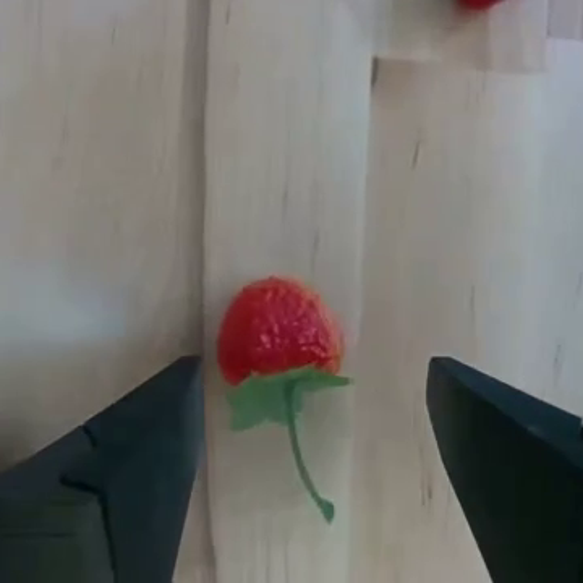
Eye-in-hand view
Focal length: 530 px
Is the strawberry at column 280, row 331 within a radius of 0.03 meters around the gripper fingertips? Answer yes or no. yes
